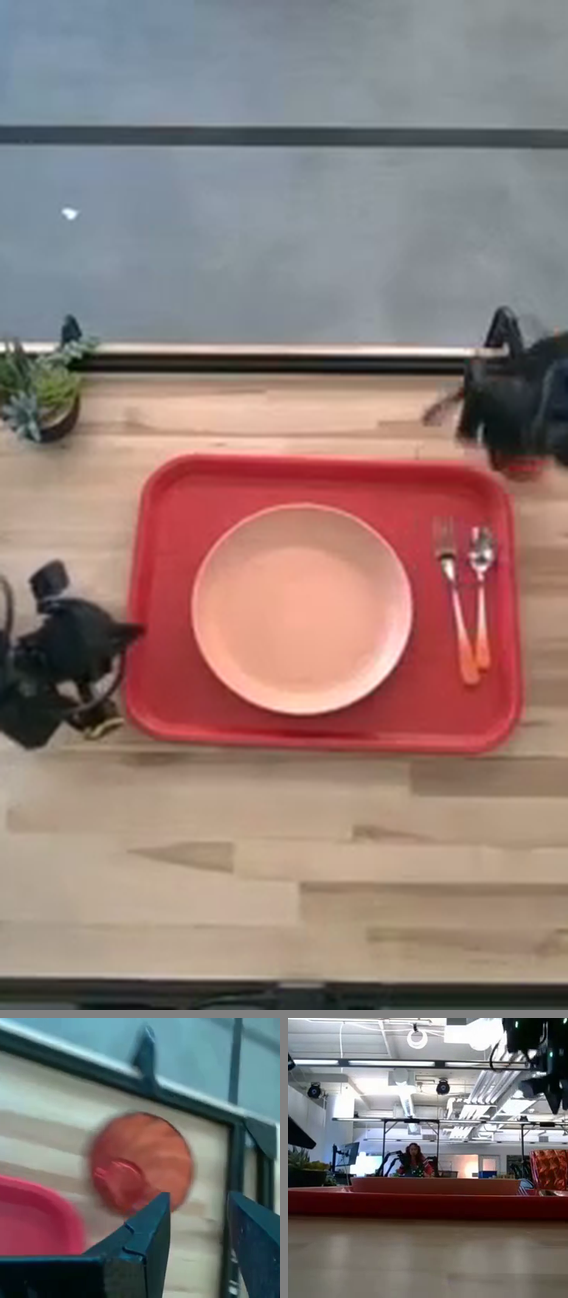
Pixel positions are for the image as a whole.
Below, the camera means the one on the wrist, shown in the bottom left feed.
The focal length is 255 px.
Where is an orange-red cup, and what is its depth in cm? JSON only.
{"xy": [141, 1170], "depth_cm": 31.9}
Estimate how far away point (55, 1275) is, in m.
0.04
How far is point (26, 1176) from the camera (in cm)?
27.8
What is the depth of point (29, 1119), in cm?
29.7
